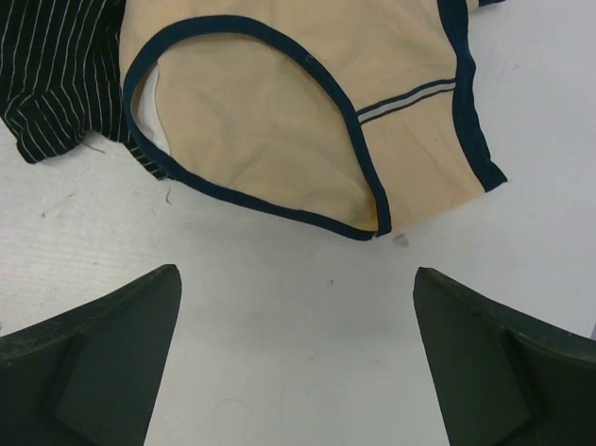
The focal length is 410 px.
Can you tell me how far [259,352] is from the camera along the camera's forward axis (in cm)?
26.3

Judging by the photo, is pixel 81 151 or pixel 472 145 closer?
pixel 81 151

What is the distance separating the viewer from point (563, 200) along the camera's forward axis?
11.28 inches

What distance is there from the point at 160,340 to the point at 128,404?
0.02 metres

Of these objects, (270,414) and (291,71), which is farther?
(270,414)

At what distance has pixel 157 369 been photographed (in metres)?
0.12

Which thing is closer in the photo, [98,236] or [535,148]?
[98,236]

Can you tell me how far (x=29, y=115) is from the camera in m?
0.20

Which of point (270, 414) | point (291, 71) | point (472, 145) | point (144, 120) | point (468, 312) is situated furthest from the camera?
point (270, 414)

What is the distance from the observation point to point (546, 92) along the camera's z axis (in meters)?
0.27

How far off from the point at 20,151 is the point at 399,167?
20.2cm

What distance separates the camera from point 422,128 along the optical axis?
243 millimetres

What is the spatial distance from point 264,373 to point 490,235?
0.18 m

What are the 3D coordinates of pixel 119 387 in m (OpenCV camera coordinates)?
(-0.043, 0.039, 0.098)

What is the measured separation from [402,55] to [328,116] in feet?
0.17

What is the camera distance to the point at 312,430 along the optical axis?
0.925 feet

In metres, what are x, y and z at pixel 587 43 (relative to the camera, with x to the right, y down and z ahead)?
(0.192, -0.119, 0.266)

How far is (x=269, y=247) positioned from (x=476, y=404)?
169 millimetres

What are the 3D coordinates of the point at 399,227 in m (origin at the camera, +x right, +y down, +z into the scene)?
(0.066, 0.003, 0.265)

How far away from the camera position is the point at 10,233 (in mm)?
220

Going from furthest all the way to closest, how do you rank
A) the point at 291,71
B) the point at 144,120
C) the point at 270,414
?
the point at 270,414, the point at 291,71, the point at 144,120

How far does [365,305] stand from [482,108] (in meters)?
0.15

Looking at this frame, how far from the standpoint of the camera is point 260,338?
0.26 meters
